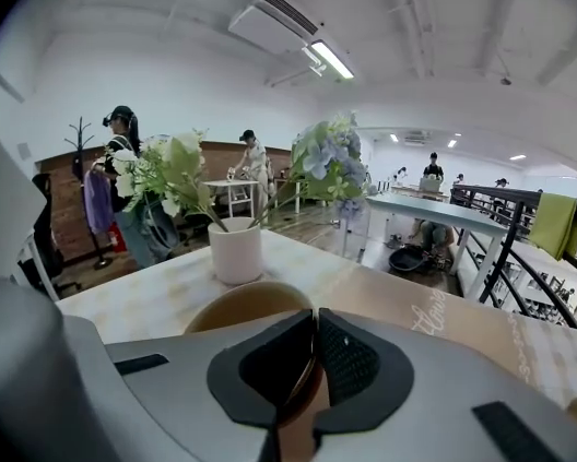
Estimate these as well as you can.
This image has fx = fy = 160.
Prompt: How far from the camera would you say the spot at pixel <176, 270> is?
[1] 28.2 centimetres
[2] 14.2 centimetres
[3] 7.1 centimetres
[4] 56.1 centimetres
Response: 1

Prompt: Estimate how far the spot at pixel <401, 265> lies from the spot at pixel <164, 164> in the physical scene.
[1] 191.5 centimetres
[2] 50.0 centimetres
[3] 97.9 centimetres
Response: 1

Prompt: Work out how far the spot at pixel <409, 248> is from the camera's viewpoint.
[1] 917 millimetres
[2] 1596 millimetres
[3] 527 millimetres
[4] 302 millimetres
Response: 2

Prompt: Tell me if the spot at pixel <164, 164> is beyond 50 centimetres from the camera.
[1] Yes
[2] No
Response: 2

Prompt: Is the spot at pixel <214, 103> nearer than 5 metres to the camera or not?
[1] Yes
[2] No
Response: 1

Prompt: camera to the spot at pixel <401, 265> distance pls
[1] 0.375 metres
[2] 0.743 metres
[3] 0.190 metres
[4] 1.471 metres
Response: 4

